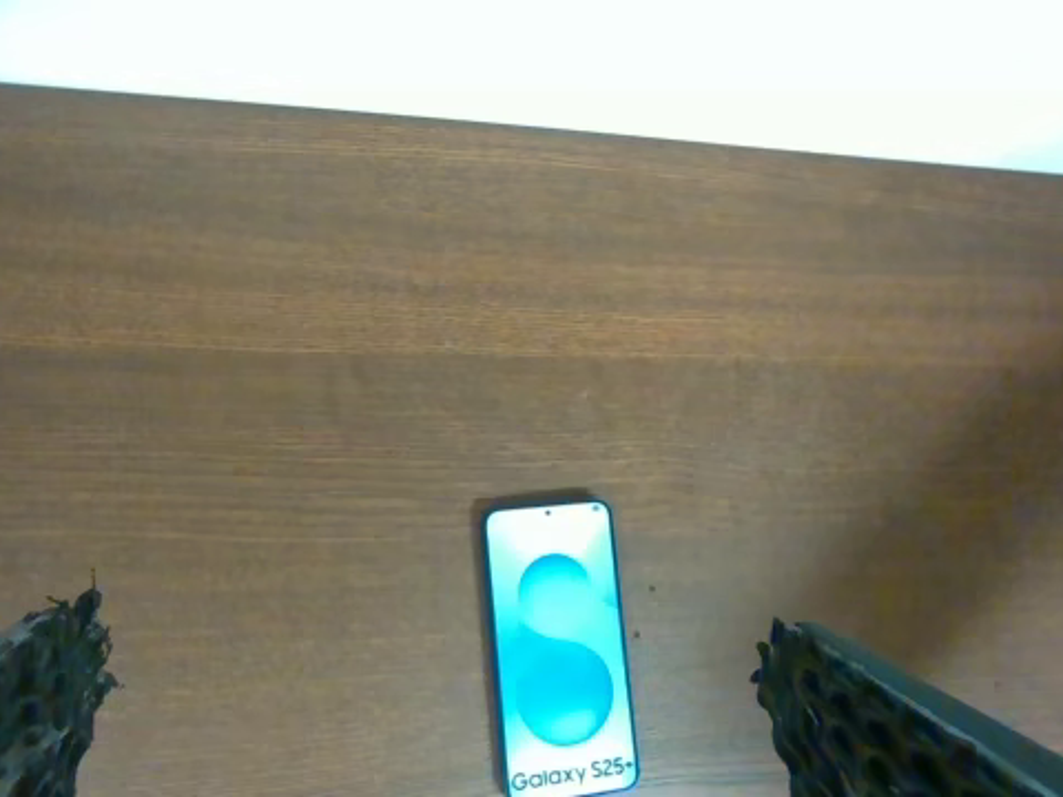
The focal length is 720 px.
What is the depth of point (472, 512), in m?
0.409
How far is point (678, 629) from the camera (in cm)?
42.1
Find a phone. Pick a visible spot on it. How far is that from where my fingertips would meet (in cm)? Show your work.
Where the fingertips would meet: pixel (439, 654), depth: about 9.5 cm
Phone: pixel (550, 552), depth: about 40.4 cm
Ahead = object depth - fingertip depth = 40.4 - 9.5 = 30.9 cm
Right of the fingertips: about 5.9 cm
Down from the fingertips: about 5.2 cm
Total distance = sqrt(ahead^2 + right^2 + down^2) = sqrt(30.9^2 + 5.9^2 + 5.2^2) = 31.9 cm
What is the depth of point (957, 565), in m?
0.464
